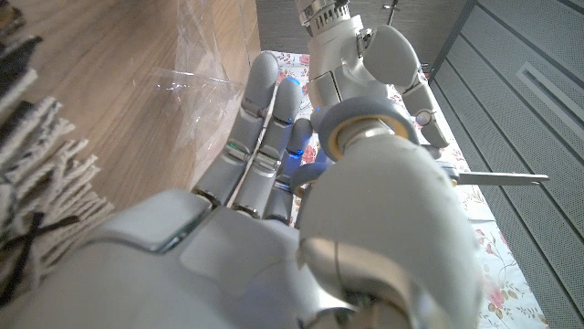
Prompt: Find out if the spot at pixel 245,62 is farther than 25 centimetres from the camera
Reply YES or NO.
Response: YES.

Prompt: Find out if the spot at pixel 86,125 is farther than 11 centimetres from the camera
Reply YES or NO.
Response: YES.

Prompt: Find out if the spot at pixel 481,35 is farther than 83 centimetres from the camera
Reply YES or NO.
Response: YES.

Prompt: Find out if the glossy wrinkled sheet at 197,87 is farther than 70 centimetres from the camera
Reply YES or NO.
Response: NO.

Prompt: Find out if the spot at pixel 380,15 is farther than 400 centimetres from the camera
Reply YES or NO.
Response: NO.

Prompt: Find out if the spot at pixel 490,45 is farther than 100 centimetres from the camera
Reply YES or NO.
Response: YES.

Prompt: Which of the two, the spot at pixel 123,58 or the spot at pixel 159,37, is further from the camera? Tell me briefly.
Response: It would be the spot at pixel 159,37.

